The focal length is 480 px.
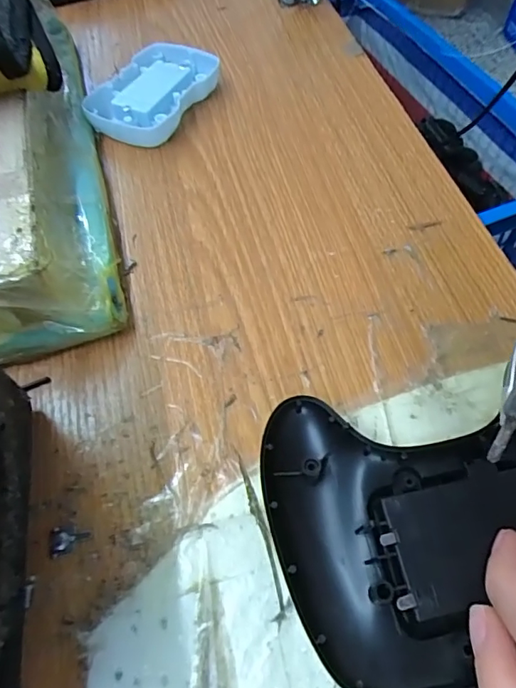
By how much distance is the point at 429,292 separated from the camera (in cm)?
22.1

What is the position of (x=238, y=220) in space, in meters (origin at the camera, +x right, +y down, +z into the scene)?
(-0.010, -0.065, 0.249)

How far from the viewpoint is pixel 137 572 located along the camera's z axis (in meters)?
0.168

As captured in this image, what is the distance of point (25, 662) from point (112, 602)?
1.08 inches

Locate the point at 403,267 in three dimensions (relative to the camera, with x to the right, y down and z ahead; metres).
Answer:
(0.071, -0.037, 0.230)

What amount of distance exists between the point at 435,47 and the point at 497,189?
0.396m

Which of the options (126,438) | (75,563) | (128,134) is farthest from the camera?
(128,134)

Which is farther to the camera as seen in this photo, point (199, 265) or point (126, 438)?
point (199, 265)

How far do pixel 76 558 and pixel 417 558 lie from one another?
0.366ft

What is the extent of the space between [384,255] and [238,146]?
11.5 cm

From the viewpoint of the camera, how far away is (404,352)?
20.5 cm

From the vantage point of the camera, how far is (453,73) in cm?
98.1

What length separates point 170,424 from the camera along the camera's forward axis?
0.195m

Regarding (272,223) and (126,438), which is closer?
(126,438)

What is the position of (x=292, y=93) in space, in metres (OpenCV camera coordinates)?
(0.023, -0.167, 0.308)

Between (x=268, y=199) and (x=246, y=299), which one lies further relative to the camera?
(x=268, y=199)

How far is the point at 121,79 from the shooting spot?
295 mm

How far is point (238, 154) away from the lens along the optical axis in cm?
27.6

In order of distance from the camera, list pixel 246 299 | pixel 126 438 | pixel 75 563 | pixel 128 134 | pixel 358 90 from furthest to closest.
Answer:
pixel 358 90 > pixel 128 134 > pixel 246 299 > pixel 126 438 > pixel 75 563

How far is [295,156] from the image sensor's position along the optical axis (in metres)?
0.274

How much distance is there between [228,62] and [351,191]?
0.505ft

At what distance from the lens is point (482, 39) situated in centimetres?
184.3

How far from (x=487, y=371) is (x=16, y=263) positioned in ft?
0.629
